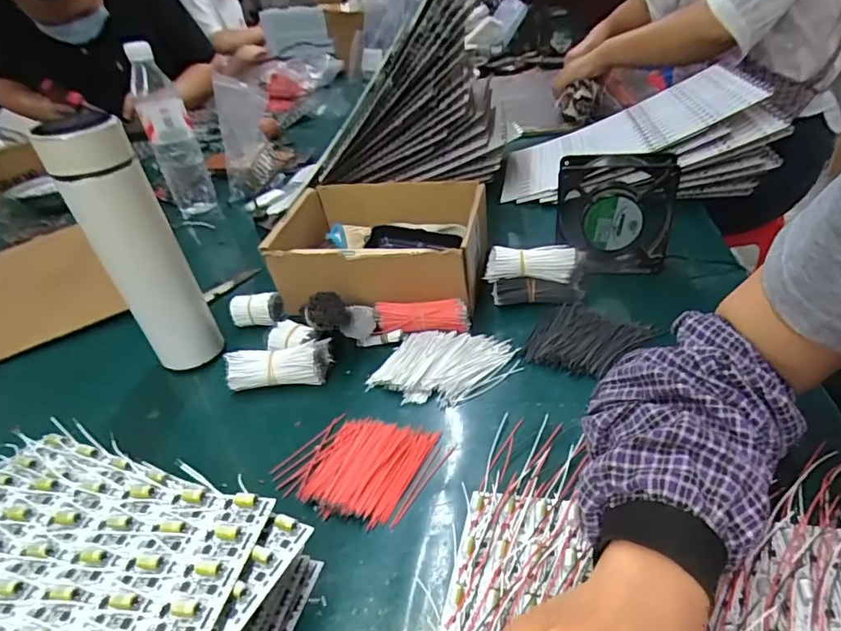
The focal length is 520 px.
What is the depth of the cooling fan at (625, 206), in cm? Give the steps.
Endpoints: (556, 214), (673, 214)
Physical span ≈ 12.8 cm
Span in pixels = 673 − 556 = 117 px
Distance = focal length × physical span ÷ span in pixels = 520 × 12.8 ÷ 117 = 56.9 cm
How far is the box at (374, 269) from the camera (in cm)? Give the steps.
Endpoints: (259, 245), (488, 245)
Physical span ≈ 27.3 cm
Span in pixels = 488 − 259 = 229 px
Distance = focal length × physical span ÷ span in pixels = 520 × 27.3 ÷ 229 = 62.0 cm
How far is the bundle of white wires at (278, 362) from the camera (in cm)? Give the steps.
Endpoints: (225, 370), (332, 361)
Physical span ≈ 10.4 cm
Span in pixels = √((332 − 225)² + (370 − 361)²) = 107 px
Distance = focal length × physical span ÷ span in pixels = 520 × 10.4 ÷ 107 = 50.5 cm
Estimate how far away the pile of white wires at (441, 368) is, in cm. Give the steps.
Endpoints: (381, 365), (513, 372)
Physical span ≈ 12.8 cm
Span in pixels = √((513 − 381)² + (372 − 365)²) = 132 px
Distance = focal length × physical span ÷ span in pixels = 520 × 12.8 ÷ 132 = 50.4 cm
